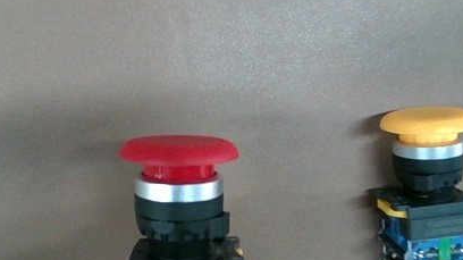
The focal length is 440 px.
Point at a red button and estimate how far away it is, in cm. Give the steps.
Location: (171, 158)
Opposite edges: (125, 159), (234, 159)
Size in the image = 234 - 125 = 109 px
Physical size ~ 3.6 cm
Depth = focal length * physical size / size in the image = 440 * 3.6 / 109 = 14.5 cm
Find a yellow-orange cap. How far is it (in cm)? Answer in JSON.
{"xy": [423, 126], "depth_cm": 18.4}
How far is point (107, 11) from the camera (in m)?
0.196
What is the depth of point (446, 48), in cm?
20.7
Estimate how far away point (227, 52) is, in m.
0.201
